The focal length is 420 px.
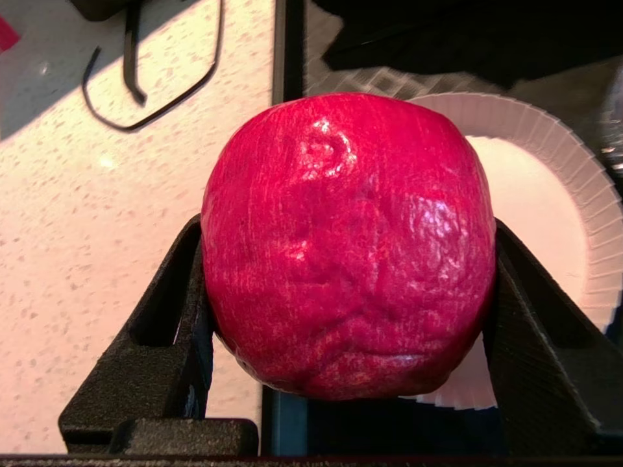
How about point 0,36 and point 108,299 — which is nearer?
point 108,299

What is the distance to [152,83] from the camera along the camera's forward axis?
24.1 centimetres

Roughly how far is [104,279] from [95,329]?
2.4 centimetres

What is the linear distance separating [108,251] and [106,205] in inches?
1.05

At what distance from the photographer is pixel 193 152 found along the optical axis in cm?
21.5

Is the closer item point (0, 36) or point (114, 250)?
point (114, 250)

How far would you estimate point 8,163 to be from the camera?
0.253 m

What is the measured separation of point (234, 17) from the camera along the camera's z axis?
23.9cm

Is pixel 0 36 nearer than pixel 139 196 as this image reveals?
No

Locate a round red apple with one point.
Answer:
(348,246)

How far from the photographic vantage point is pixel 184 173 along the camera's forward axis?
212mm

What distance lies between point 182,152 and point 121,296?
7.8 cm

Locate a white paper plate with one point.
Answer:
[548,194]

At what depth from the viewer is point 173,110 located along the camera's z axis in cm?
22.9

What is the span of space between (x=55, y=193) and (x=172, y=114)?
0.264ft

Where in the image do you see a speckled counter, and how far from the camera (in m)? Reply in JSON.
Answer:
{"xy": [56, 227], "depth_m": 0.225}

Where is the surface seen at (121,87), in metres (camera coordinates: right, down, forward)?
(-0.113, -0.087, 0.248)

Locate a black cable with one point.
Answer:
(131, 65)

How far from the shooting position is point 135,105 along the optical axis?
0.239 m

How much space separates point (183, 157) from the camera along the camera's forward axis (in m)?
0.216

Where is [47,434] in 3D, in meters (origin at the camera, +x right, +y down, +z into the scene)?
(-0.118, 0.090, 0.186)
